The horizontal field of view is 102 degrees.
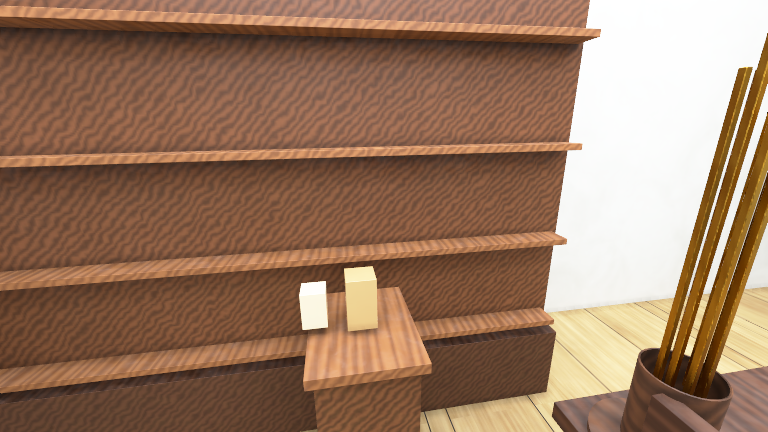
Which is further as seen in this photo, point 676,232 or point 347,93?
point 676,232

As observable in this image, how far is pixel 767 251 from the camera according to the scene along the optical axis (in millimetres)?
2732

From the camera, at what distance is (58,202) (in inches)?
47.59

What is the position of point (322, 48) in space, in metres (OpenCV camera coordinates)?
(-0.239, -0.650, 1.213)

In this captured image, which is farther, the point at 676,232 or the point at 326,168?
the point at 676,232

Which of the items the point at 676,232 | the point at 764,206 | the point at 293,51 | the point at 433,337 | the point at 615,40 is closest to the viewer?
the point at 764,206

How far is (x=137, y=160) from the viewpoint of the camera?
1.11 m

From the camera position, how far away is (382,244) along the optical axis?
147.0 cm

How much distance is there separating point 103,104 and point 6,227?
0.62 metres

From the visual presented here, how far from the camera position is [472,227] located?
5.041ft

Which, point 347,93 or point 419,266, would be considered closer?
point 347,93

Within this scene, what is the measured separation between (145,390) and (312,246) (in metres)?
0.95

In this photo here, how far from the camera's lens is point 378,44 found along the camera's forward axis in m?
1.24

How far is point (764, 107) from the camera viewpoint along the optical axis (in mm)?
2314

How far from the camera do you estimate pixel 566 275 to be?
8.008 feet

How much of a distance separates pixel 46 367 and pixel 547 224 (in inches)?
94.33

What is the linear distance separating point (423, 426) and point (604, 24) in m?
2.57

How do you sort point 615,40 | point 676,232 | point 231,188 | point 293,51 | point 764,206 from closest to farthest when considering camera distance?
point 764,206
point 293,51
point 231,188
point 615,40
point 676,232

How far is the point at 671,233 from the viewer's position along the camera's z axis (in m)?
2.50

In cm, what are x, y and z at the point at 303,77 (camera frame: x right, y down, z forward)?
(-31.7, -54.5, 123.0)

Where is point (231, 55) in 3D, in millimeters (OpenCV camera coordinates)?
(-571, -601, 1169)

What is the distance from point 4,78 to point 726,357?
389.6 cm

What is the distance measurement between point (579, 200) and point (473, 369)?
4.809 ft
